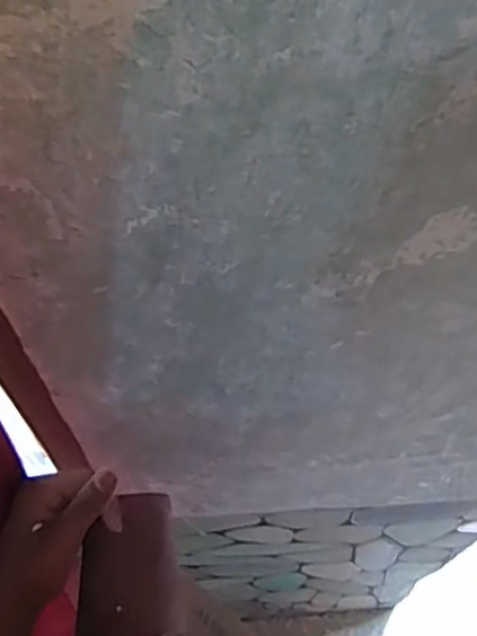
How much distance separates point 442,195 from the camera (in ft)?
1.345

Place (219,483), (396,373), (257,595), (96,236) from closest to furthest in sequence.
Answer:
(96,236)
(396,373)
(219,483)
(257,595)

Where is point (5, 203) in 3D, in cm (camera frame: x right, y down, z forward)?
(-13.4, -6.6, 38.8)

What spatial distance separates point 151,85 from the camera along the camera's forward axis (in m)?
0.323

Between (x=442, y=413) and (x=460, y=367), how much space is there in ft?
0.374

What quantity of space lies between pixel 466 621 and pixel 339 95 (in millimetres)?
1613

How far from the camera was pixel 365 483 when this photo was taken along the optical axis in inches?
34.47

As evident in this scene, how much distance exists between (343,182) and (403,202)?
44 millimetres

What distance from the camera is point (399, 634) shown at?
5.686 feet

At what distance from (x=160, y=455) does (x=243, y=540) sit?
415mm

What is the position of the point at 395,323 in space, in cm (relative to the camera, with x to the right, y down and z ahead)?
(12.5, 0.4, 53.5)

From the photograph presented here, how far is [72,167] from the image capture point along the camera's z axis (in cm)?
36.6

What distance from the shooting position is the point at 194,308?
490 millimetres

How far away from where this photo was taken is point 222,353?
548 millimetres

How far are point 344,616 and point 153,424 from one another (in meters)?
1.327

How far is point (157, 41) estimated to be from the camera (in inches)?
11.97

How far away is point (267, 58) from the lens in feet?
1.034

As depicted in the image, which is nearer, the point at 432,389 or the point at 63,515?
the point at 63,515

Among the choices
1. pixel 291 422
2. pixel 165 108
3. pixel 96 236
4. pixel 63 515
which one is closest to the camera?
pixel 165 108

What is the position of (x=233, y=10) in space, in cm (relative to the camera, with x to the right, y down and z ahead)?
(-0.2, -13.4, 29.5)

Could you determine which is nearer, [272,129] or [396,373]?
[272,129]

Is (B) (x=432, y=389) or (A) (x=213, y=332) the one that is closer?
(A) (x=213, y=332)

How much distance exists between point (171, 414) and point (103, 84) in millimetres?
376
